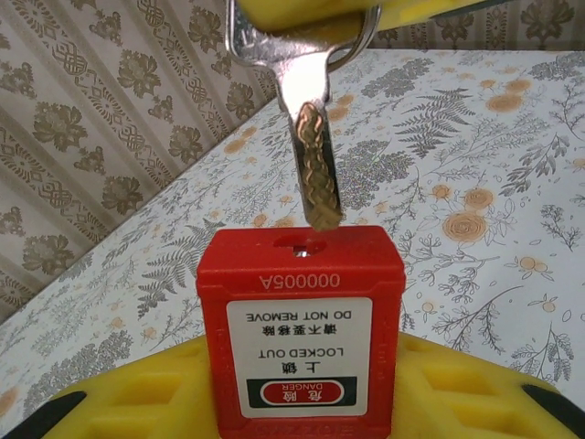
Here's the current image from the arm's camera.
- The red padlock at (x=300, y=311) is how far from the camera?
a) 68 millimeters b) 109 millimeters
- a
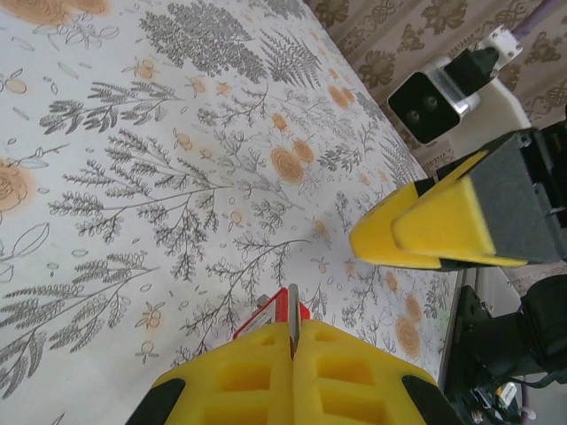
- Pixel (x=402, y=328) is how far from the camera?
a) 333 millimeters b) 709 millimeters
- a
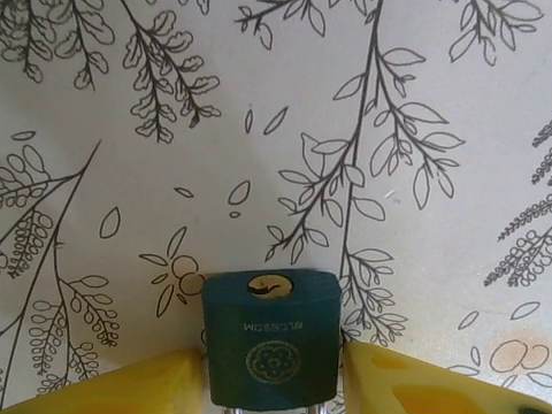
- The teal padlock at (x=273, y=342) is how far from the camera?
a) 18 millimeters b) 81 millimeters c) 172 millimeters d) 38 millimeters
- b
